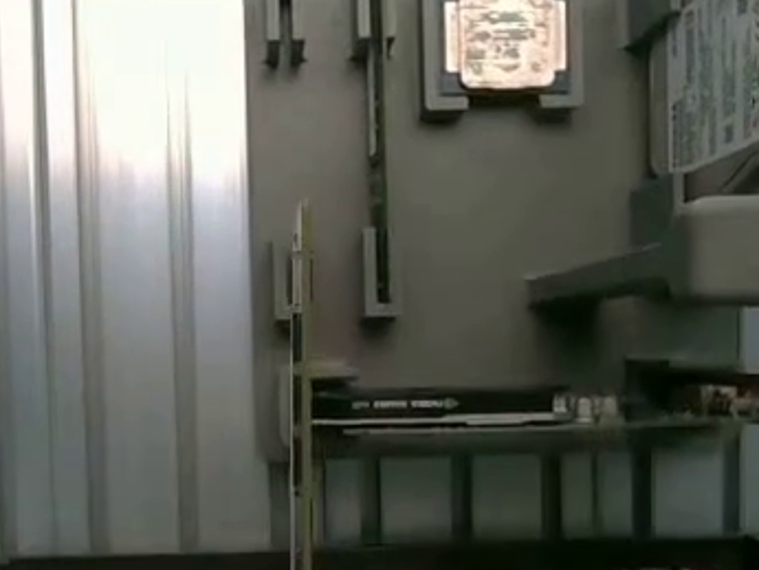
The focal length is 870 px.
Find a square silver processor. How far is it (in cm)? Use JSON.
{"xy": [511, 29], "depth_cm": 34.8}
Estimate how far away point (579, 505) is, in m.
0.38
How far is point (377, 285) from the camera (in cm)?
35.1
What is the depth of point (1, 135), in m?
0.37
